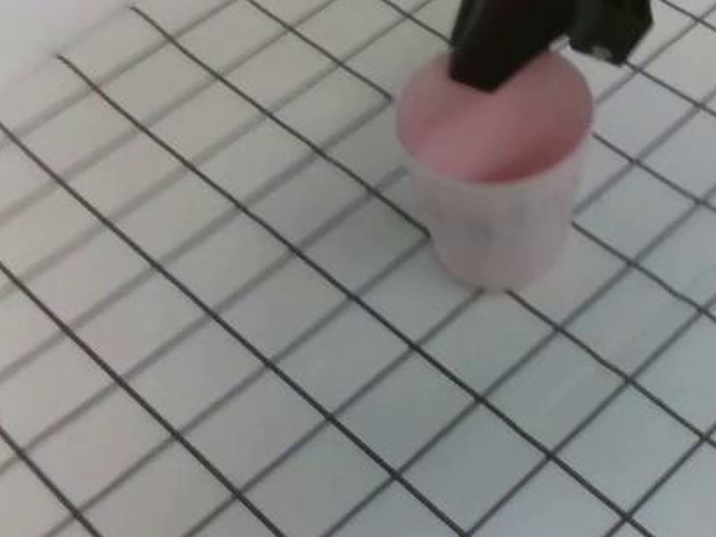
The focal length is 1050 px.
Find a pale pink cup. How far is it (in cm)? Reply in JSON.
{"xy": [496, 160], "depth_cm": 44.0}
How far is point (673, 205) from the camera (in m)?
0.495
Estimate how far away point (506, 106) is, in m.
0.427
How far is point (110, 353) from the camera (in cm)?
46.1
